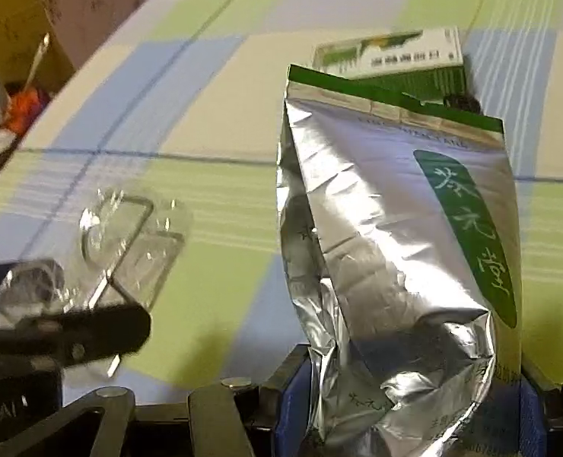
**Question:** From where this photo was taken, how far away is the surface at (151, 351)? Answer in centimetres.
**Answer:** The depth is 32.0 centimetres.

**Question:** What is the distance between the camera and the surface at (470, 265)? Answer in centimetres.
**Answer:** It's 11.5 centimetres away.

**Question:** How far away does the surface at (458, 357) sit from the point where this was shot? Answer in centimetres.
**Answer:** 10.8 centimetres, roughly.

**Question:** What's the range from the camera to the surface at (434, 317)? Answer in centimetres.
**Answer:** I'd estimate 11.1 centimetres.

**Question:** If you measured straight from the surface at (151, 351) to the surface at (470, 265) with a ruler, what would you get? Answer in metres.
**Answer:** That's roughly 0.243 metres.

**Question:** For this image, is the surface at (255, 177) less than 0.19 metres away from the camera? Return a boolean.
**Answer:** false

